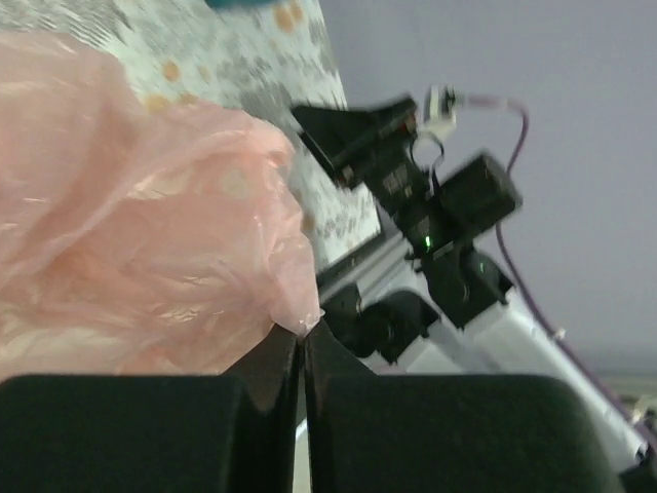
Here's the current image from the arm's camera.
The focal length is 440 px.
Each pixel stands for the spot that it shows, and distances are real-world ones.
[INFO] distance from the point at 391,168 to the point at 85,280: 352 mm.
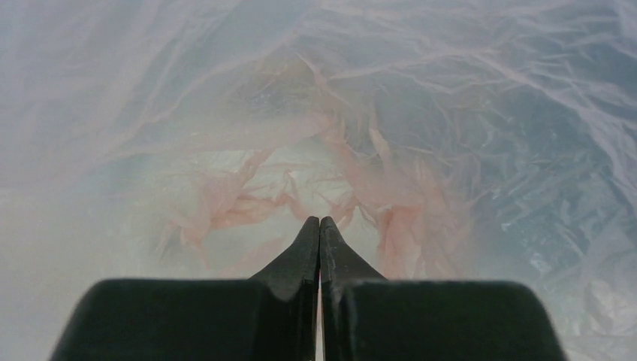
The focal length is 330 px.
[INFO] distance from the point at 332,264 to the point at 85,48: 392 mm.
